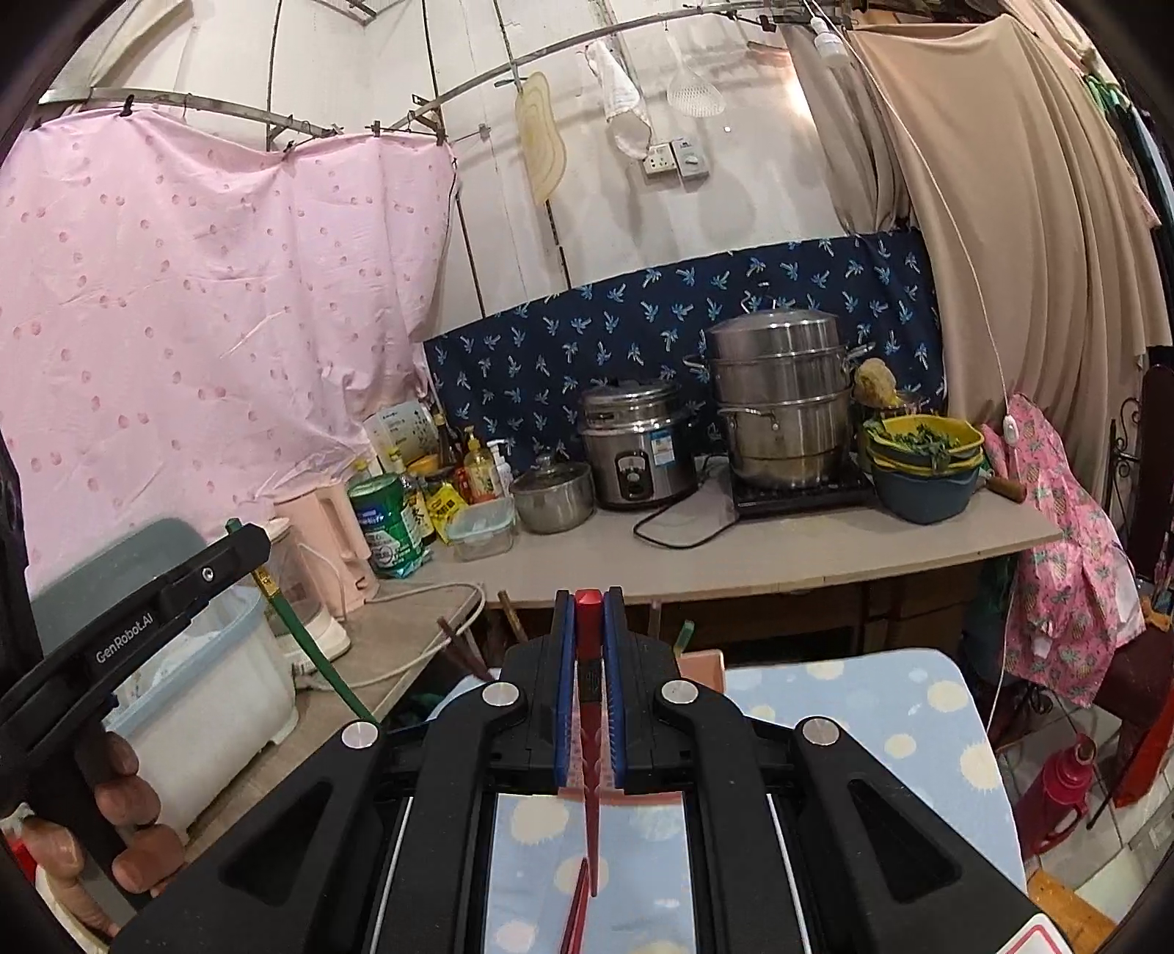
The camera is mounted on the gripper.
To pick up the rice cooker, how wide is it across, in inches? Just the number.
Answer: 9.1
